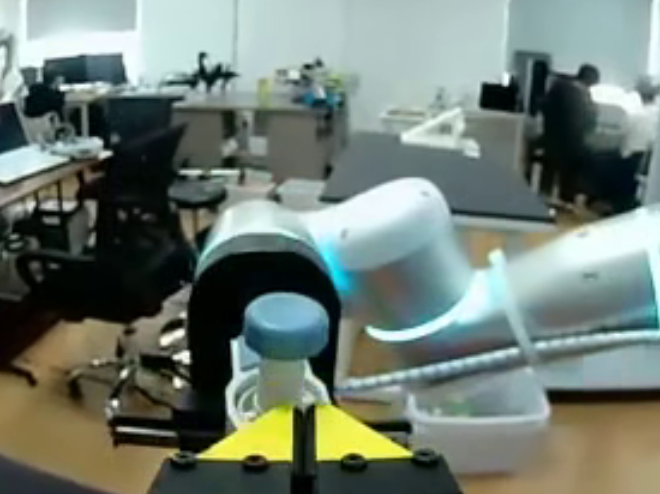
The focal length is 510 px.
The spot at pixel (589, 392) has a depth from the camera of 1.81 m.
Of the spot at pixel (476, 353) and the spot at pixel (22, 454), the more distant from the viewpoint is the spot at pixel (22, 454).
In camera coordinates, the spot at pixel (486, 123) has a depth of 4.06 m.
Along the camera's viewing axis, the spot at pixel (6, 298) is 2.00 m out.
